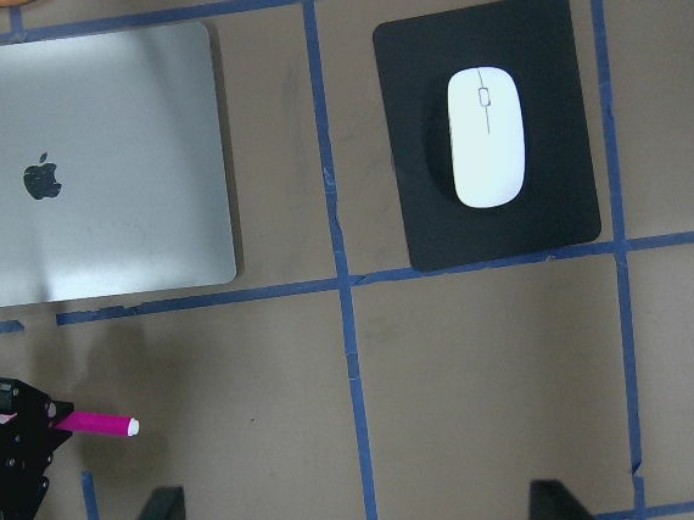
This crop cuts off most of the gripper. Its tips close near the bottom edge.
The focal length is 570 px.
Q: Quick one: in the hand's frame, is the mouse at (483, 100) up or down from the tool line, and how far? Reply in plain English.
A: Go 177 mm up.
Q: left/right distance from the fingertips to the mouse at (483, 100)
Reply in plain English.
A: 124 mm to the right, approximately.
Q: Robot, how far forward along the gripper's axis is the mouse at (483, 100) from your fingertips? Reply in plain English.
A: Roughly 313 mm.
